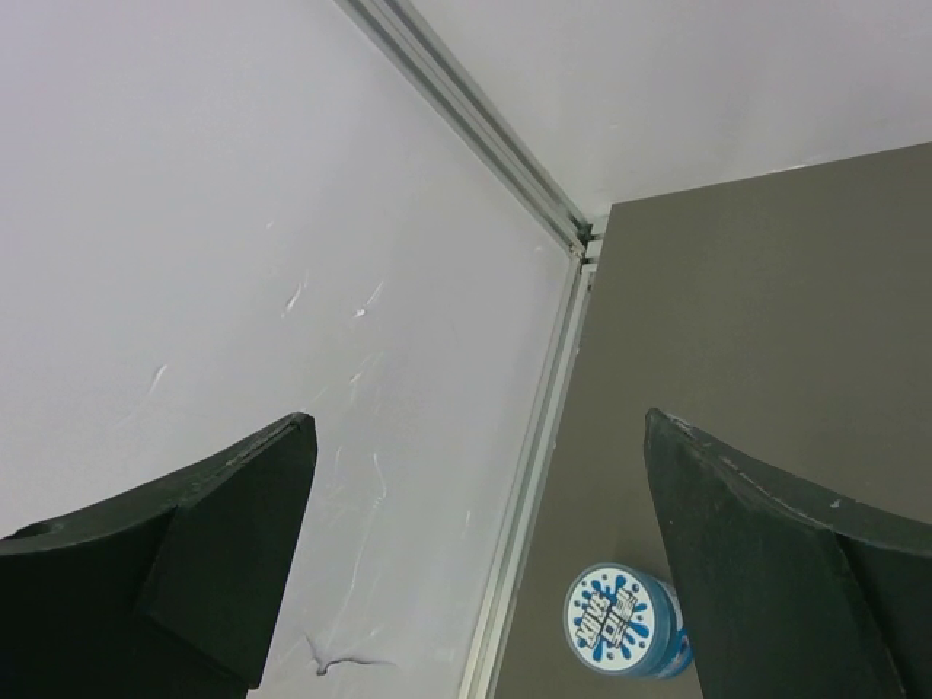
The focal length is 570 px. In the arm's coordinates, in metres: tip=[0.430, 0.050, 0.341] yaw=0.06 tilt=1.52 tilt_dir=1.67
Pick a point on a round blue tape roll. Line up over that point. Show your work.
Round blue tape roll: pixel (626, 622)
Spot straight below the gripper: (771, 626)
Error right in the picture ≈ -0.068 m
Error up in the picture ≈ -0.002 m
Picture right, in the arm's axes = (cos(yaw), sin(yaw)) = (cos(0.06), sin(0.06)) = (0.998, 0.060)
Picture up, in the arm's axes = (-sin(yaw), cos(yaw)) = (-0.060, 0.998)
Move = error right * picture right + error up * picture up = -0.068 * (0.998, 0.060) + (-0.002) * (-0.060, 0.998) = (-0.068, -0.006) m
Goal = tip + move = (0.430, 0.050) + (-0.068, -0.006) = (0.362, 0.044) m
Distance to move = sqrt((-0.068)^2 + (-0.006)^2) = 0.068 m
Lined up before the move (within 0.02 m)? 0.068 >= 0.02, so no
